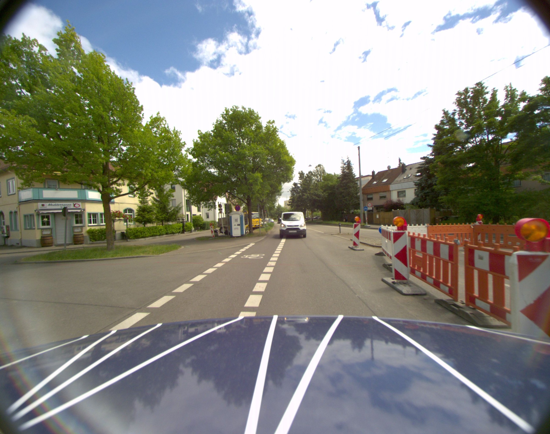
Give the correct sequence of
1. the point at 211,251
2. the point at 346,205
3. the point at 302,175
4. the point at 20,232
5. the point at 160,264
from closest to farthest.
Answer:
the point at 160,264
the point at 211,251
the point at 20,232
the point at 346,205
the point at 302,175

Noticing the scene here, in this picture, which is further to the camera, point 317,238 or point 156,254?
point 317,238

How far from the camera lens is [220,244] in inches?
521

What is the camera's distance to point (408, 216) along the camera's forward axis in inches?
856

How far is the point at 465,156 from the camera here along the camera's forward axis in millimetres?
14911

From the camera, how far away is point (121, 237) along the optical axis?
766 inches

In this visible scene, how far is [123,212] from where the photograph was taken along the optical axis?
21.8 meters

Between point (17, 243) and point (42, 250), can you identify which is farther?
point (17, 243)

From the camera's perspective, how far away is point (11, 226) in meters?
18.5

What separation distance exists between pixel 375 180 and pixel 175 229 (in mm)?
38413

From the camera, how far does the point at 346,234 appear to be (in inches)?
763

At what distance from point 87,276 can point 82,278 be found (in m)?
0.20

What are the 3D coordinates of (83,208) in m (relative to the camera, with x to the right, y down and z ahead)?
(-17.53, -0.96, 17.60)

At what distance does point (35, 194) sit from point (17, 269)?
12321mm

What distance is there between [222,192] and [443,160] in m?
17.5

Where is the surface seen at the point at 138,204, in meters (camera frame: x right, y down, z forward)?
(-17.10, -1.81, 24.04)

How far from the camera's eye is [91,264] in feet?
27.6

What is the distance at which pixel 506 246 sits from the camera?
7250 millimetres

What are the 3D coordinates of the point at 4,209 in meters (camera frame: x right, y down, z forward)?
(-26.88, -0.93, 19.10)

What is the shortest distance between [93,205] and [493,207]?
33455mm

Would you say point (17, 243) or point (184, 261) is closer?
point (184, 261)

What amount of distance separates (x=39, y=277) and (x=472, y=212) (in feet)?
79.5

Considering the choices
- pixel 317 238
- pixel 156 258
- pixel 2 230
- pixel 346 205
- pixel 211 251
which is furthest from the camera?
pixel 346 205
